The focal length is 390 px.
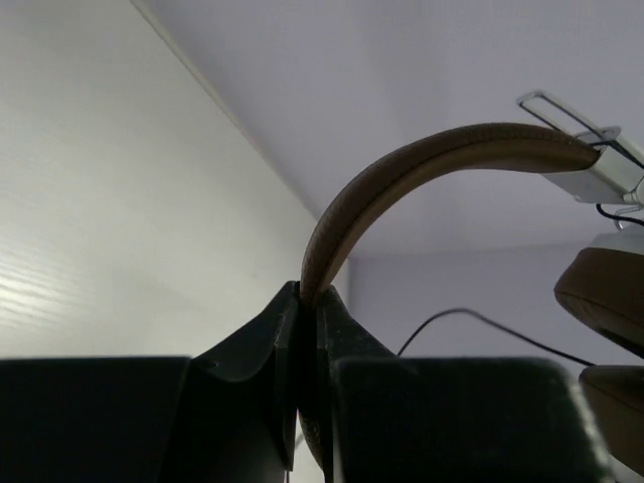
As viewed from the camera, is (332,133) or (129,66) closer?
(129,66)

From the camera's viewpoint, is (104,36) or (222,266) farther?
(222,266)

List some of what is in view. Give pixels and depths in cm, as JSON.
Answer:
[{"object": "brown headband", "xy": [423, 161], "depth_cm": 11.8}]

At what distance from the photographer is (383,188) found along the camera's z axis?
118 millimetres

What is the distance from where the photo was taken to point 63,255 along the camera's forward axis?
0.31 metres

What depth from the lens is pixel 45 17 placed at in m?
0.31

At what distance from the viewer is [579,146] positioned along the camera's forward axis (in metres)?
0.12

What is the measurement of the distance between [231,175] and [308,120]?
0.454 ft

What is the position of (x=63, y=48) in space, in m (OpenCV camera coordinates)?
(-0.215, -0.163, 0.321)

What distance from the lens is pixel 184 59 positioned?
468 millimetres

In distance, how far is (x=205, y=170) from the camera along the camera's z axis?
48.9cm

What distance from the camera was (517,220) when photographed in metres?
0.81

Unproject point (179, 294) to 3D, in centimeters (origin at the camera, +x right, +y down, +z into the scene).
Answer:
(-15.7, 5.1, 42.5)

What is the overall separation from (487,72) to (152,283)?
45.1 cm

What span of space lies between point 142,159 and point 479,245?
768 mm

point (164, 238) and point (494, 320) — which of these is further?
point (494, 320)

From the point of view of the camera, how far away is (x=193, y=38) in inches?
17.81

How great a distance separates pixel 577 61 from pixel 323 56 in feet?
0.96
